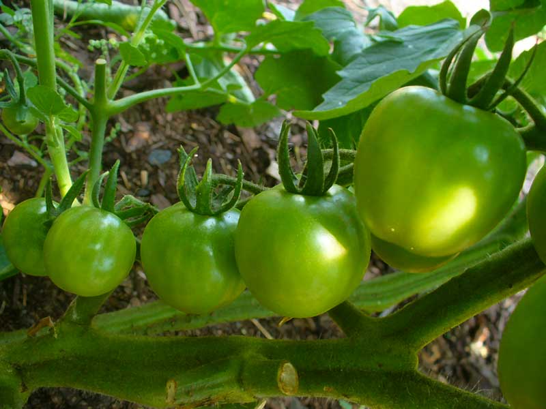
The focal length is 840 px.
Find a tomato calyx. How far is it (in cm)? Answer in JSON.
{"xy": [486, 82], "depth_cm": 17.3}
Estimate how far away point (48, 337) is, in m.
0.246
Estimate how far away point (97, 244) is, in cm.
21.9
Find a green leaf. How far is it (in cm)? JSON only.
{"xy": [386, 67], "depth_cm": 25.9}
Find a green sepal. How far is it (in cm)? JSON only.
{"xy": [495, 76], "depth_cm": 17.0}
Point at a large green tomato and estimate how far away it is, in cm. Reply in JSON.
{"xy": [435, 176], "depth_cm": 16.9}
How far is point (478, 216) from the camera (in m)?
0.172
